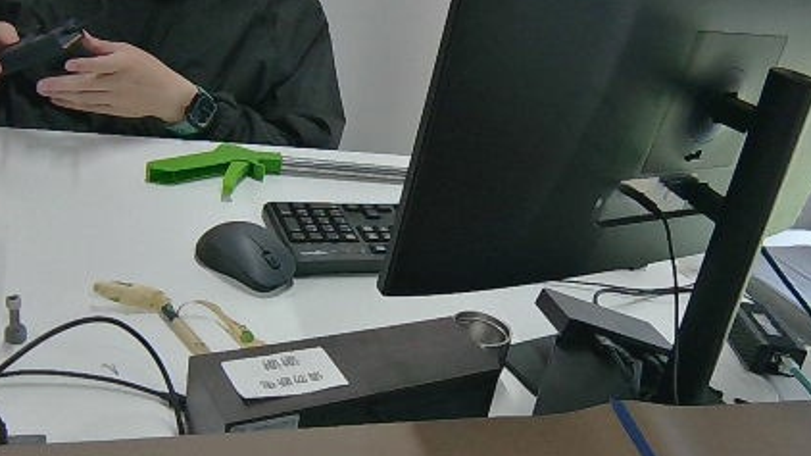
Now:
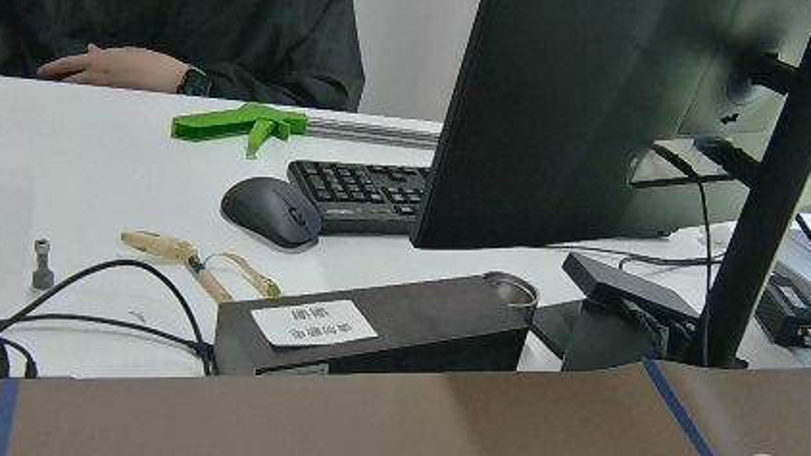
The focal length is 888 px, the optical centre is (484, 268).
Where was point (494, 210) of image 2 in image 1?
[461, 256]
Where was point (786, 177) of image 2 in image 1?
[750, 212]
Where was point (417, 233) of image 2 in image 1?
[384, 280]
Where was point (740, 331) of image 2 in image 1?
[711, 366]
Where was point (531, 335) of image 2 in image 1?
[505, 372]
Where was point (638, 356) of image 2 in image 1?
[607, 397]
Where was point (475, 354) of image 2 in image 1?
[447, 398]
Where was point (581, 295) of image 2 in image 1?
[554, 330]
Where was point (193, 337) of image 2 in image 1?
[165, 388]
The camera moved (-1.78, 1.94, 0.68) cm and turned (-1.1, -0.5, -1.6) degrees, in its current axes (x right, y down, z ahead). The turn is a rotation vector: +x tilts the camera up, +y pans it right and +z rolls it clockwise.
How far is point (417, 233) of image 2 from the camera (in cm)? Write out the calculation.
Match in image 1: (384, 280)
Lens distortion: small
Corrected for the turn = (384, 280) rotated by (1.1, 0.5, 1.6) degrees = (392, 260)
Parallax in y = 260 − 233 = 27 px
Pixels from centre = 260 − 268 = -8 px
Depth = (focal length × move down − pixels from centre × move ahead) / parallax = (888 × 1.94 − (-8) × 0.68) / 27 = (1722.72 − (-5.44)) / 27 = 1728.16 / 27 = 64.0 cm
